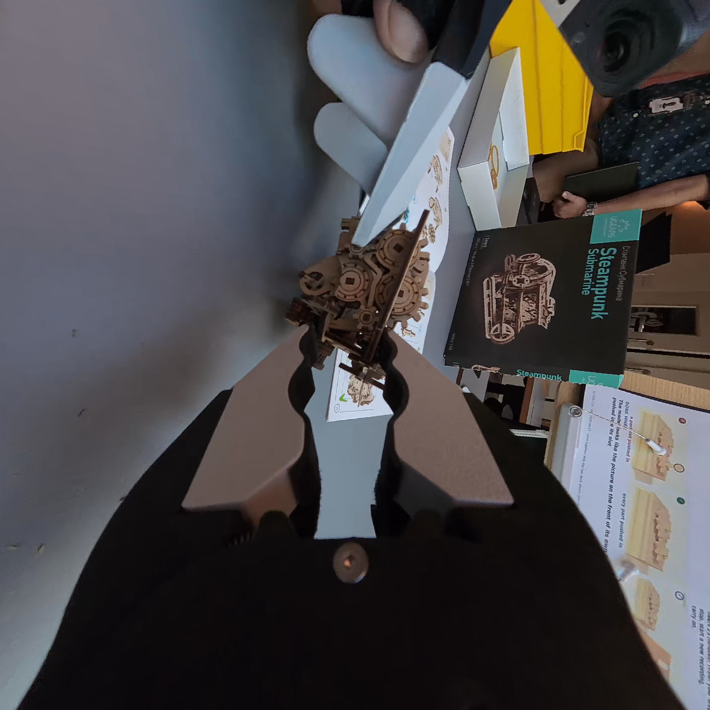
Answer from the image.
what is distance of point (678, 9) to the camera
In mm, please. Close to 121 millimetres.
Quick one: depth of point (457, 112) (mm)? Around 327 millimetres.
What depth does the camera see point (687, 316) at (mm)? Maybe 3684 millimetres.
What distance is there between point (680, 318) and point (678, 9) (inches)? Roughly 210.1 inches in a straight line.
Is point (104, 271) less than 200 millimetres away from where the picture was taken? Yes
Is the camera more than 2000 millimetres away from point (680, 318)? Yes
